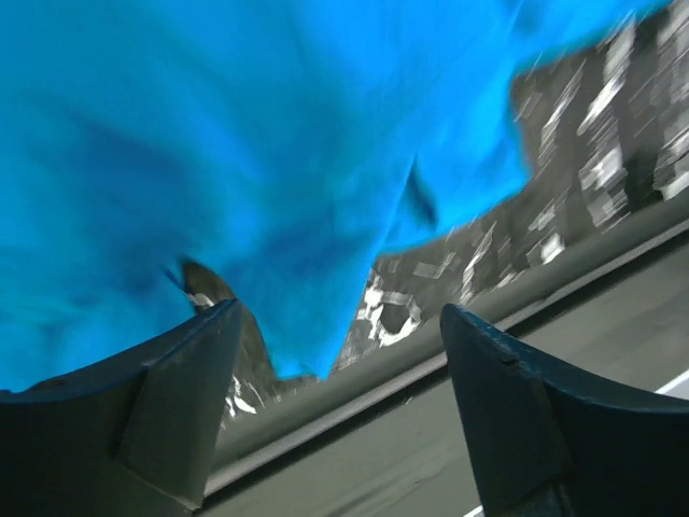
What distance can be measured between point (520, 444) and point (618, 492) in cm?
2.9

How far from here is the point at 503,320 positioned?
250mm

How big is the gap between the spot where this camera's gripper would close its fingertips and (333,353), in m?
0.060

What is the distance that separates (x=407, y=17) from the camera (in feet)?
0.554

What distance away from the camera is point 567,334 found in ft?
0.886

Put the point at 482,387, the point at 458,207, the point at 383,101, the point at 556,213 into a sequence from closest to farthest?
the point at 482,387 < the point at 383,101 < the point at 458,207 < the point at 556,213

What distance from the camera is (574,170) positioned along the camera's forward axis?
0.229 metres

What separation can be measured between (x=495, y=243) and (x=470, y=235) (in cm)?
1.8

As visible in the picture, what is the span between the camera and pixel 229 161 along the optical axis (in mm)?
162

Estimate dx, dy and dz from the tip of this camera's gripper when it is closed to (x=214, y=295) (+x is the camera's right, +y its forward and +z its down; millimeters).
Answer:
(-54, 31, -5)

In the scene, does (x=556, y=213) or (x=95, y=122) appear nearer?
(x=95, y=122)

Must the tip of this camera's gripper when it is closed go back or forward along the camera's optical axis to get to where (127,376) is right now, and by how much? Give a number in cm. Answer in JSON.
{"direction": "back", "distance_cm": 7.0}

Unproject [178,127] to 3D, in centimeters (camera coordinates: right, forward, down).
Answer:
(-6.1, 15.3, -4.9)

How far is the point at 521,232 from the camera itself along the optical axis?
230mm

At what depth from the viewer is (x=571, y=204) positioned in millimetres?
236

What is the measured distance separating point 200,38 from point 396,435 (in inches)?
8.69

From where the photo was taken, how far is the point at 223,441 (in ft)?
0.681

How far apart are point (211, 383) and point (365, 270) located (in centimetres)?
9.5

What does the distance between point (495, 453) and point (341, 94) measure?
0.454ft

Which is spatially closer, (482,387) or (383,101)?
(482,387)

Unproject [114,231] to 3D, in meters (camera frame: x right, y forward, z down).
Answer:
(-0.087, 0.157, -0.012)

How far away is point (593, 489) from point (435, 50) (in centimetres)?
16.9

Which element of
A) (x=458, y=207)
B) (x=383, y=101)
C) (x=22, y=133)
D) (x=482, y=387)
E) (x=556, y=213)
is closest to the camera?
(x=482, y=387)

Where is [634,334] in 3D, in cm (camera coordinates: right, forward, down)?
(20.4, 29.3, 5.1)

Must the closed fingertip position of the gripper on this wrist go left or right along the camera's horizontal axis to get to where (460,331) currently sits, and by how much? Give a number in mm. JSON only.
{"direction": "right", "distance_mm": 38}

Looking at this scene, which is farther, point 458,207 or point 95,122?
point 458,207

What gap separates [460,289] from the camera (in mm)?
228
